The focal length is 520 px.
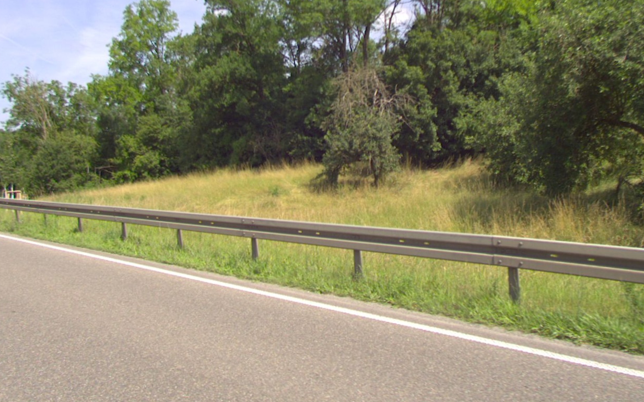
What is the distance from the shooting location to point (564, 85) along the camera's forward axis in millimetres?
13537

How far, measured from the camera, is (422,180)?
30682 millimetres

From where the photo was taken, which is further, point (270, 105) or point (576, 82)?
point (270, 105)

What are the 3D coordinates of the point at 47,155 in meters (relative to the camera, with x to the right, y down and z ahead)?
(-33.48, -5.40, 62.74)

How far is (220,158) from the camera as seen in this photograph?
50252 mm

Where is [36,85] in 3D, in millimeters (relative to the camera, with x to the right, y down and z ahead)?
(-38775, -15251, 69301)

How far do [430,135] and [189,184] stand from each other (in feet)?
76.6

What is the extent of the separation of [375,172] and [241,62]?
79.7ft

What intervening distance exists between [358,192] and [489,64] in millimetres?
11412

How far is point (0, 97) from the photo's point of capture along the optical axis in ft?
219

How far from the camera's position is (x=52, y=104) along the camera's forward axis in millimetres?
73962

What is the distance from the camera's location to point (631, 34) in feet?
41.6

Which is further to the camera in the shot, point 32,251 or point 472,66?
point 472,66

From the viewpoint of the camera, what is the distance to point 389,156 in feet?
91.4

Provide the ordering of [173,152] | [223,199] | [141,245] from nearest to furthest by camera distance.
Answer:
[141,245] → [223,199] → [173,152]

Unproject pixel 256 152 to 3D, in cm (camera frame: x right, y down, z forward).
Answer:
(-589, -433, 4683)

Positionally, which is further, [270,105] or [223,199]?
[270,105]

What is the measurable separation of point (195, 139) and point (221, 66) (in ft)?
32.1

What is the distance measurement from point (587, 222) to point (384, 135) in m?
16.0

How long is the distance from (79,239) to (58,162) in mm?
58385

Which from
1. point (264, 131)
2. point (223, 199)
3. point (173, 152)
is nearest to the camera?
point (223, 199)

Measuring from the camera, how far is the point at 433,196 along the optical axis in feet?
80.5

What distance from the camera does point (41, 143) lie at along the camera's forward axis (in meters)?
76.7
